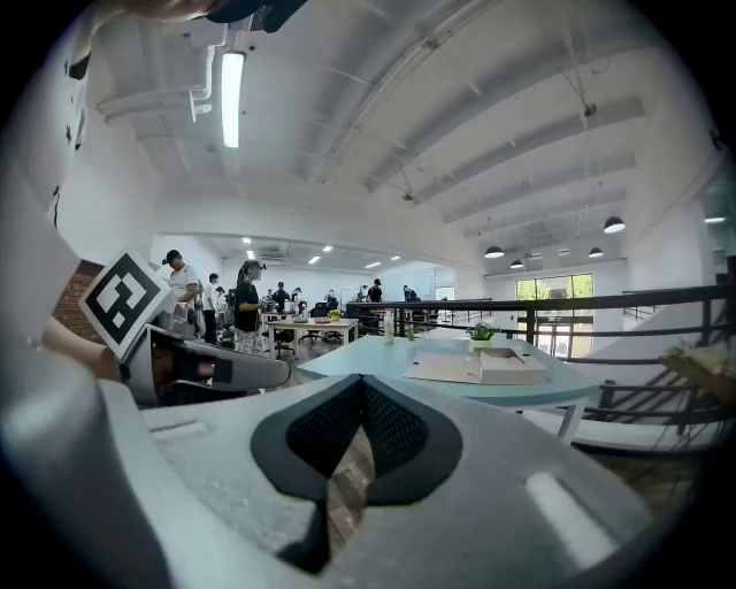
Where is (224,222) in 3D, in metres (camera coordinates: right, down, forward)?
(-2.473, -1.208, 2.440)

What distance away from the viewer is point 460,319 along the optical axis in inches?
229.47

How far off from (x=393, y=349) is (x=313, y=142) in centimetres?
320.1

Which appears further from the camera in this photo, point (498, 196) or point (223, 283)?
point (223, 283)

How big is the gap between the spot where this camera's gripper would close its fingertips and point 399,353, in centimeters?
89.1

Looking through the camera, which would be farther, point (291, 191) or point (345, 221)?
point (345, 221)

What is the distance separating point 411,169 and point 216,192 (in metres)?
3.86

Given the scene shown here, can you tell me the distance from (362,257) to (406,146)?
4165mm

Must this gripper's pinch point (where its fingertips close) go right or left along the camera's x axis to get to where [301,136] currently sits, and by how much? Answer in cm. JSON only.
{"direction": "left", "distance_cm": 100.6}

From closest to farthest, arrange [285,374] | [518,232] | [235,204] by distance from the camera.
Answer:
[285,374]
[235,204]
[518,232]

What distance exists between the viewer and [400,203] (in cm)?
432.7

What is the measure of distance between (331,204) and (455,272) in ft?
15.03

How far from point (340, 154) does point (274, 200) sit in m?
1.52

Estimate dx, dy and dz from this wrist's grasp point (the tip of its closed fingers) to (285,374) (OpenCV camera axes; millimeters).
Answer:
(-76, 32, 55)

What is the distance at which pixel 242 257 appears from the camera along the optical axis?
20.576ft

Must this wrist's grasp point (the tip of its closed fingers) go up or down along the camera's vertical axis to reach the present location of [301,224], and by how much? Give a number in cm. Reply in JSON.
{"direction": "up", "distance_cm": 135.8}

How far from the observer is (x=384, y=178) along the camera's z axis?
3.26m

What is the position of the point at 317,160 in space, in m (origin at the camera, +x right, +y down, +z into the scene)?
(-0.855, -2.315, 2.597)

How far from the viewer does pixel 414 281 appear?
19.892 feet

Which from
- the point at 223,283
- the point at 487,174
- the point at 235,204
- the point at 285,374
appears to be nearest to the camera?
the point at 285,374

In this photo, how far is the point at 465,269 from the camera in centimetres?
592.4

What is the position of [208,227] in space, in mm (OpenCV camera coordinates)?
(-2716, -1112, 2297)

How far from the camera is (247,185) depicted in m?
2.63

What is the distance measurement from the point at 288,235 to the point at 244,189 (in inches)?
49.83

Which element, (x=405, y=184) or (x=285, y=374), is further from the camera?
(x=405, y=184)

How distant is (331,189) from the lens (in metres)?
3.48

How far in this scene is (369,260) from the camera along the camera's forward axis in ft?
20.82
